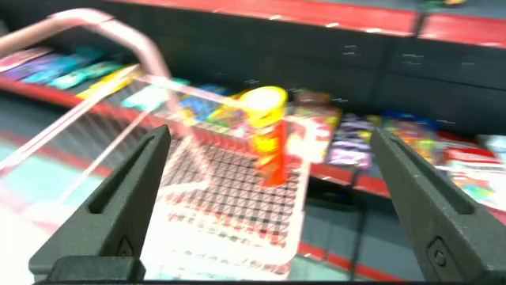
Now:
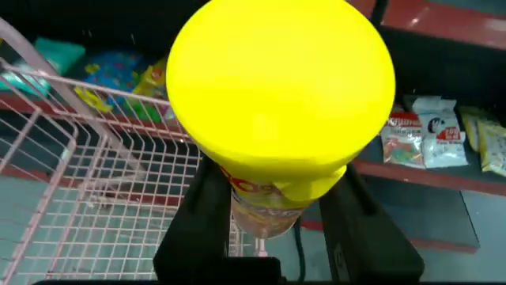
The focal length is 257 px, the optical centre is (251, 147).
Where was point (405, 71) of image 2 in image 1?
[479, 110]
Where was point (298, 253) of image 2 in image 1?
out of view
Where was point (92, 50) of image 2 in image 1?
[193, 83]
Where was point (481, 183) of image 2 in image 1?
out of view
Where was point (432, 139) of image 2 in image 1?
out of view
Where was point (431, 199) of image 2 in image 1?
out of view
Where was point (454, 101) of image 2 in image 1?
out of view
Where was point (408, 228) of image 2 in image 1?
out of view
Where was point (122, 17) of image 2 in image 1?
[219, 59]
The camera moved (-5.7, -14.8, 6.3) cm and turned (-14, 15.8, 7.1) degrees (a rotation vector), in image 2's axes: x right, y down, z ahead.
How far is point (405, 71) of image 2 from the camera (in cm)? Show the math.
In image 1: (479, 110)
Lens distortion: small
Without the rotation = (479, 110) rotated by (14, -15.8, -7.1) degrees = (377, 33)
Disparity in y = 33 - 71 = -38 px
Pixels from centre = 33 - 147 = -114 px
Depth = (focal length · move down - pixels from centre · move ahead) / disparity = (257 · (-14.8) - (-114) · 6.3) / (-38) = (-3803.6 - (-718.2)) / (-38) = -3085.4 / (-38) = 81.2 cm
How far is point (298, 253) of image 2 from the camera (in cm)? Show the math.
In image 1: out of view, so can't triangulate
Estimated depth ≈ 101.8 cm
